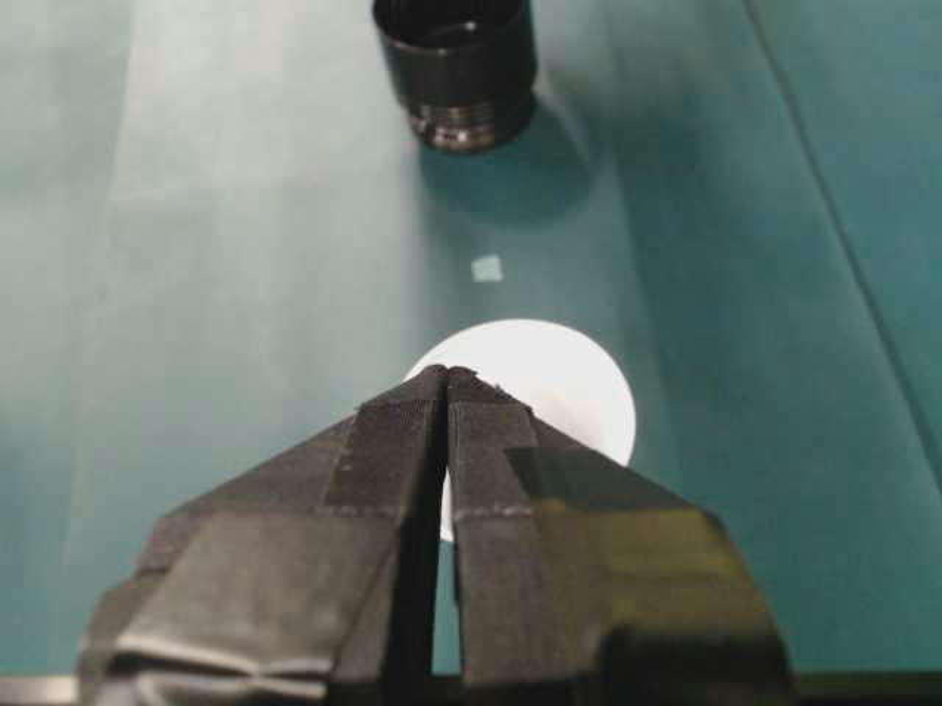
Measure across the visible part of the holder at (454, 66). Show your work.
Real size: about 6.6 cm
Edge pixels: (390, 75), (535, 75)
Size in the image = 535 - 390 = 145 px
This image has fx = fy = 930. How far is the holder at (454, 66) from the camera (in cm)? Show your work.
Depth = focal length * real size / size in the image = 930 * 6.6 / 145 = 42.3 cm
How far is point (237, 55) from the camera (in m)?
0.51
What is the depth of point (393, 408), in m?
0.10
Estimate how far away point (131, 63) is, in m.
0.52
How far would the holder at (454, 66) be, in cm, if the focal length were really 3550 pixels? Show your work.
Depth = focal length * real size / size in the image = 3550 * 6.6 / 145 = 161.6 cm
